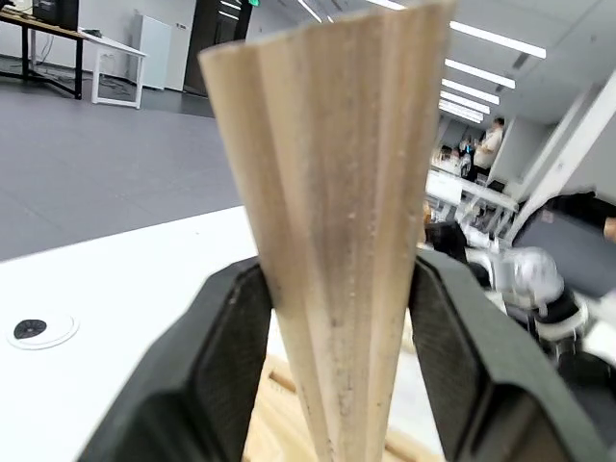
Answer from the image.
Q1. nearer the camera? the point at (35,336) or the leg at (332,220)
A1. the leg at (332,220)

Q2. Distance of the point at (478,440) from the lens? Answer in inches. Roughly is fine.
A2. about 2 inches

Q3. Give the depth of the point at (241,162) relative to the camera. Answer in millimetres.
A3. about 66 millimetres

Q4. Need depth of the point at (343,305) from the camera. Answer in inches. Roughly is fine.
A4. about 3 inches

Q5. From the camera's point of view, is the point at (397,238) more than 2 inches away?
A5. yes

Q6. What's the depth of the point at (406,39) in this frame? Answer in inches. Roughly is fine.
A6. about 2 inches

